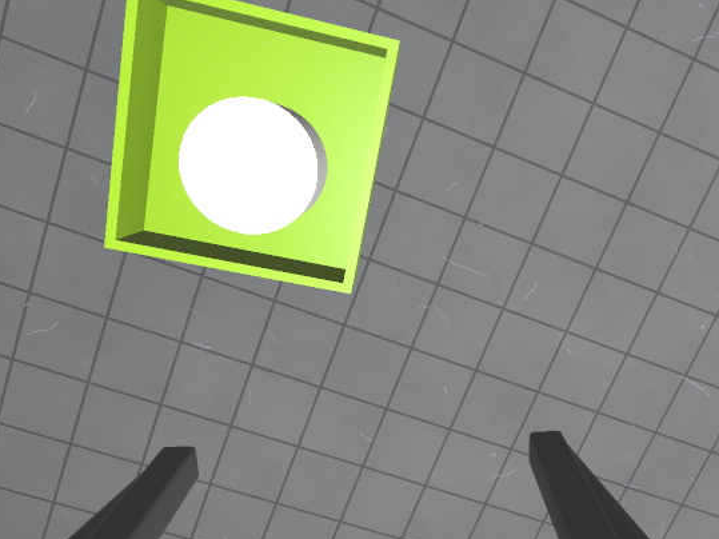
I'm checking: the cylinder near [252, 164] further than 48 cm from the camera? Return a boolean.
False
At what distance from the camera does pixel [551, 231] appear?
About 22 cm from the camera.
Is pixel [694, 498] nearer the camera than the tray near [244, 59] is? Return a boolean.
False
Is pixel [452, 363] nearer the camera than pixel [623, 50], or is it the reverse?
I'd say pixel [623, 50].
Which one is closer to the lens, pixel [378, 476] or pixel [435, 60], in this image?
It looks like pixel [435, 60] is nearer.
